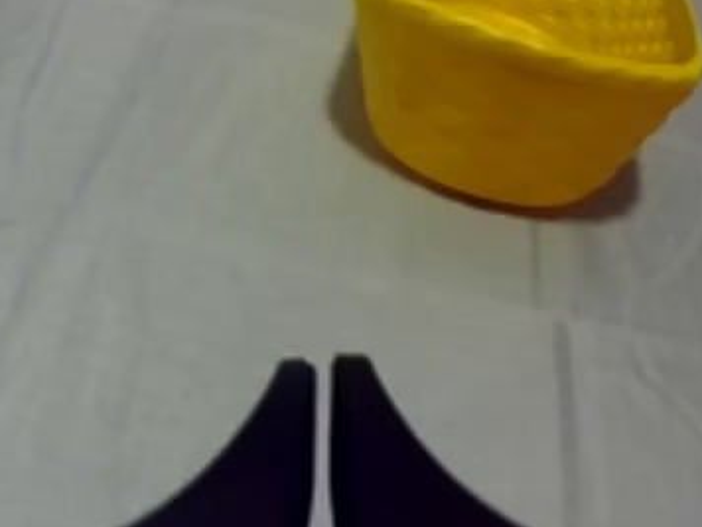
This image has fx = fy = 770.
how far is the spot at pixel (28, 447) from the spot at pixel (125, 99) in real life About 0.202 metres, straight-line.
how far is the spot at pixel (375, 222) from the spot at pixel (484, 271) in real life About 0.057 metres, straight-line.
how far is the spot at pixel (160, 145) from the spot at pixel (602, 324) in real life About 0.233 metres, straight-line.
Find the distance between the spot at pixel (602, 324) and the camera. Roughly 0.353 metres.
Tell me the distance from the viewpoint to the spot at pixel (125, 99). Roughly 0.389 metres from the viewpoint.
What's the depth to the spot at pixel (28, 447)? Roughly 0.259 metres.
